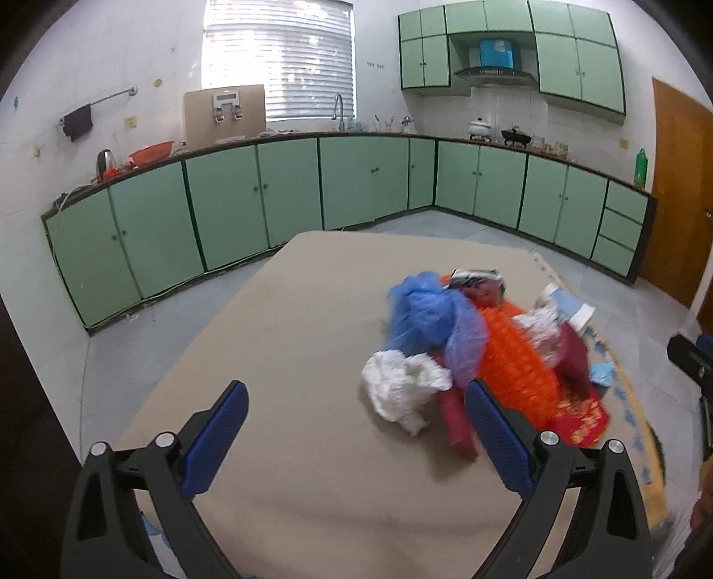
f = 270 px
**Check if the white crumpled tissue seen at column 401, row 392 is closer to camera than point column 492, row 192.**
Yep.

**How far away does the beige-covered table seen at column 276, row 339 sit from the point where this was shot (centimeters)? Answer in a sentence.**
The estimated depth of the beige-covered table seen at column 276, row 339 from the camera is 29.7 cm.

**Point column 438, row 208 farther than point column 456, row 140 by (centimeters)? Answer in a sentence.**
The camera's distance to point column 438, row 208 is greater than its distance to point column 456, row 140 by 49.4 cm.

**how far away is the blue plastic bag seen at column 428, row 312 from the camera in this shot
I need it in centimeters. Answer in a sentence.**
The distance between the lens and the blue plastic bag seen at column 428, row 312 is 22.7 cm.

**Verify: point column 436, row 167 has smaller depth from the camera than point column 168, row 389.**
Nope.

